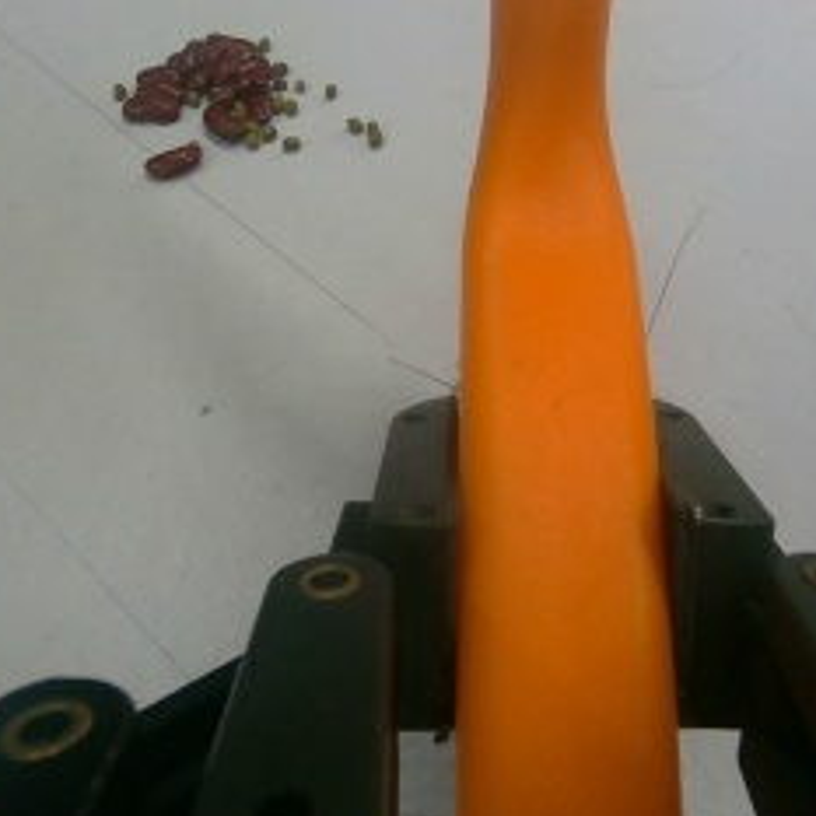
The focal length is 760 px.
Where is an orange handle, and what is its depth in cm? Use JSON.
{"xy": [569, 768], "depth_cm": 7.2}
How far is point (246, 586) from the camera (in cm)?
17.4
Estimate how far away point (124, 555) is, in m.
0.177
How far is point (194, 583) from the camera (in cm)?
17.4
